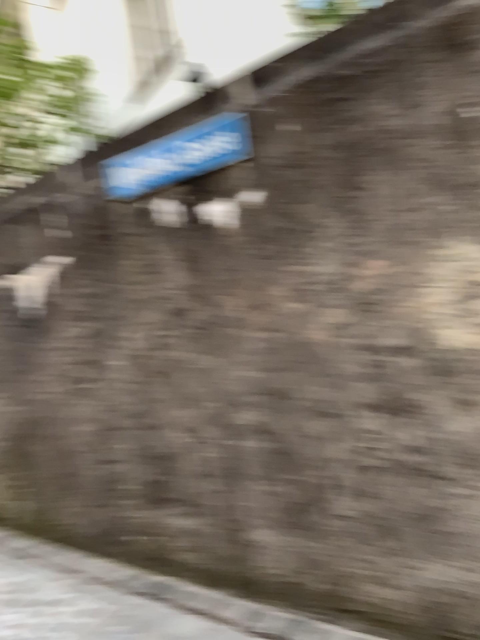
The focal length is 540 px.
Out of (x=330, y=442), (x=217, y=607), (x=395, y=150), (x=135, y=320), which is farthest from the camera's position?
(x=135, y=320)

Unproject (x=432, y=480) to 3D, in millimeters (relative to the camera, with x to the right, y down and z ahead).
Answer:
(691, 584, 1935)

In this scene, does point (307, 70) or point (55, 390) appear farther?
point (55, 390)

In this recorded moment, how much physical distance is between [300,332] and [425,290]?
542mm

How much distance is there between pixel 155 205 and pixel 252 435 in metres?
1.24

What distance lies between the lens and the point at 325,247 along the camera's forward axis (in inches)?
85.7

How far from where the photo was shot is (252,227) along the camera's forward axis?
7.79ft

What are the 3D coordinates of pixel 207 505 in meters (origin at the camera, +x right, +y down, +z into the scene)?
(-0.16, 0.88, 2.53)

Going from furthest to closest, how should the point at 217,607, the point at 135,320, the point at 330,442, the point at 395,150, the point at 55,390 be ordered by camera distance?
the point at 55,390
the point at 135,320
the point at 217,607
the point at 330,442
the point at 395,150

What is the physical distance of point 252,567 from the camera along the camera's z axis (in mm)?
2389

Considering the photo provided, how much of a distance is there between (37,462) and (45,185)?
1690 mm

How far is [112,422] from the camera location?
290 centimetres

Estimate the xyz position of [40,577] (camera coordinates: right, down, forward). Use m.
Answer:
(-1.08, 1.39, 2.88)

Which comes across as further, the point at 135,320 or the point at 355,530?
the point at 135,320

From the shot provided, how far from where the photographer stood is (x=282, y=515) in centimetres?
230

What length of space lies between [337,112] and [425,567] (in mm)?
1756

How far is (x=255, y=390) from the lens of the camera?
238cm

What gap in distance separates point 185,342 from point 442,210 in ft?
4.29

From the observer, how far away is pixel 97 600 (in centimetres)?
258

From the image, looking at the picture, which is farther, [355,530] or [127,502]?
[127,502]

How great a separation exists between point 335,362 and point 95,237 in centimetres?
156

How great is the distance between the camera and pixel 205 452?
8.34ft

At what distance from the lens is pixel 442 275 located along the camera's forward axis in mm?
1913
